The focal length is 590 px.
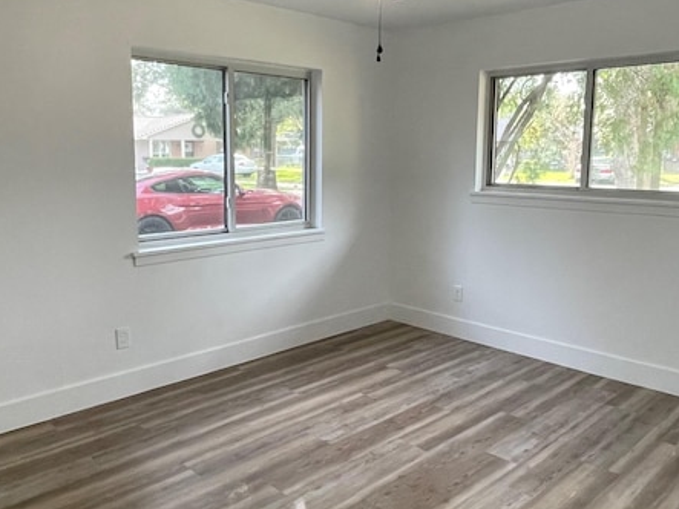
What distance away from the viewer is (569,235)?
3967 millimetres

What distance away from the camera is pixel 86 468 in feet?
9.03

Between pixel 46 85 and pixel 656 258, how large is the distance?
141 inches

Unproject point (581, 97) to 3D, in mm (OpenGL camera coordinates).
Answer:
(1600, 1042, -3909)

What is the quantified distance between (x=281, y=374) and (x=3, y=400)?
5.23 ft

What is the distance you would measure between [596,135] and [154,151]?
2823 mm

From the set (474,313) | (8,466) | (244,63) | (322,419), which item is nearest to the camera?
(8,466)

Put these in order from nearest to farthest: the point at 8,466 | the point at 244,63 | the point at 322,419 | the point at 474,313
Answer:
1. the point at 8,466
2. the point at 322,419
3. the point at 244,63
4. the point at 474,313

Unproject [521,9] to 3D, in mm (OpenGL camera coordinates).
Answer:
(1220, 1639, -3919)

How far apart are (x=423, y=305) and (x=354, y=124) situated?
1.58 metres

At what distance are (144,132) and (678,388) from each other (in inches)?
139

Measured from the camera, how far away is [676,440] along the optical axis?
3085 millimetres

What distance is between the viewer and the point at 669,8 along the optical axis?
3363mm

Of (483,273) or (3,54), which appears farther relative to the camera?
(483,273)

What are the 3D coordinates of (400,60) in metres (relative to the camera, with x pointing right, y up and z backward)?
(0.49, 1.56, -4.69)

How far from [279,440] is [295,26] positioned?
2.72 m

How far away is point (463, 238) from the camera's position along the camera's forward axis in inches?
179

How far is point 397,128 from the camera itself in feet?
15.7

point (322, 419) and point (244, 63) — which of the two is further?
point (244, 63)

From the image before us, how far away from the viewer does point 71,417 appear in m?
3.24

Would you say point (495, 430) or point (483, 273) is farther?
point (483, 273)

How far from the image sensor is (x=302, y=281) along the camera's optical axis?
4.41 meters

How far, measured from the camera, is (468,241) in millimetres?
4518
